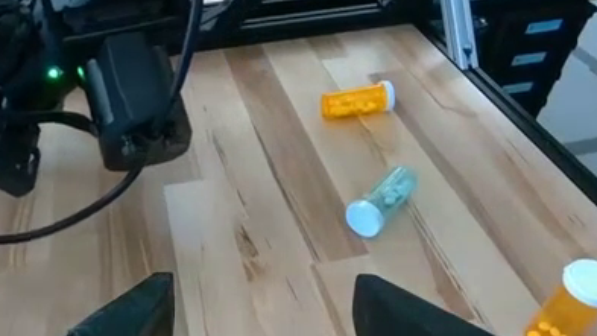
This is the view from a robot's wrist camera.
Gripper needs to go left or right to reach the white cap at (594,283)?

right

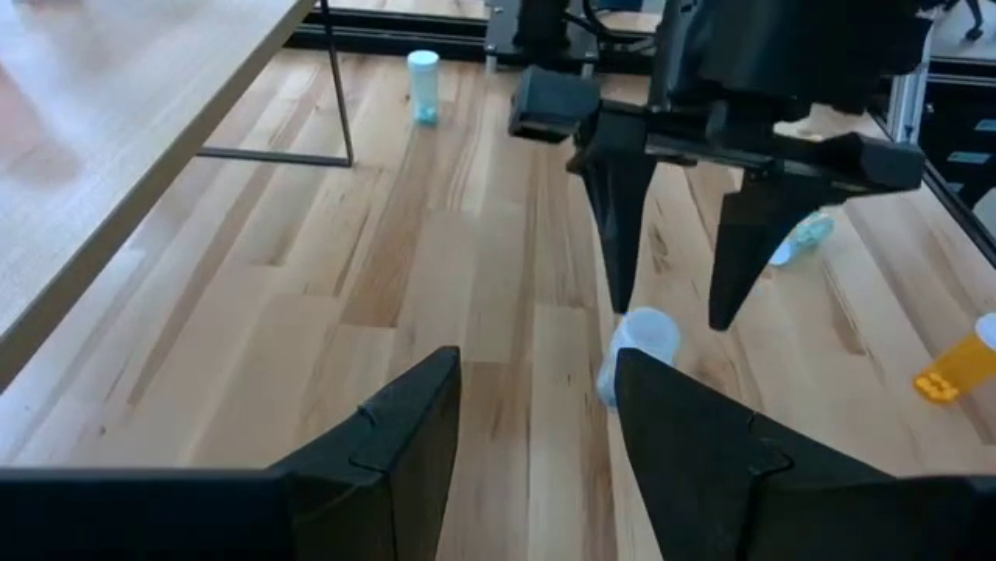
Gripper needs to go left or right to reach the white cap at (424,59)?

left

